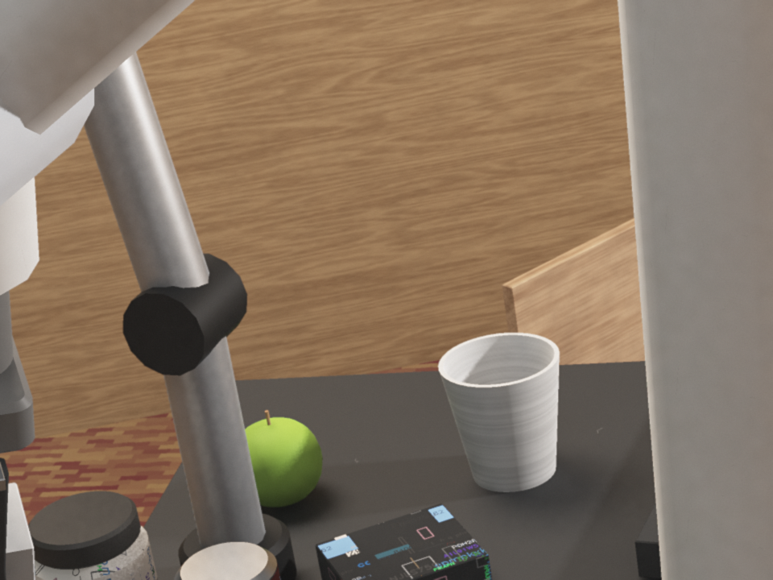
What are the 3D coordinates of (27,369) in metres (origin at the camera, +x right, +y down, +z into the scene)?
(-0.624, 0.138, 3.388)

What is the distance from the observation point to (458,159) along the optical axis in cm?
335.0

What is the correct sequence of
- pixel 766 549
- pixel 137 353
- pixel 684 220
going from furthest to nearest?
pixel 137 353, pixel 766 549, pixel 684 220

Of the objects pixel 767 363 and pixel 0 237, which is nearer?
pixel 767 363

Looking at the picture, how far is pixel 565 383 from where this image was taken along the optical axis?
1418mm

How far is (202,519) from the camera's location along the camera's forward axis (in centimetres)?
118.9

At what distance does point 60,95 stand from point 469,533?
0.549 meters

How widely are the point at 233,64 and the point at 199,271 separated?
213.8 centimetres

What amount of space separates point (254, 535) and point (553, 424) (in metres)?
0.217

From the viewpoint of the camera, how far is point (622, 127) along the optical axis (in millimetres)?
3368

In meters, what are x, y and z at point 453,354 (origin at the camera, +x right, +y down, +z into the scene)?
(0.045, 0.043, 1.298)

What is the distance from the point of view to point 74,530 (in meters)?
1.016

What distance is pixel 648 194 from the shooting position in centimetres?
68.5

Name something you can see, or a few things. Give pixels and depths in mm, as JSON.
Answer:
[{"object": "jar", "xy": [91, 540], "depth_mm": 1004}]

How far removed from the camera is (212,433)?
1161 mm

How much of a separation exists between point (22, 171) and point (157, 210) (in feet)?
1.227

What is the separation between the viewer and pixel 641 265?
710mm

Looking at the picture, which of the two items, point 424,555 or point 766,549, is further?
point 424,555
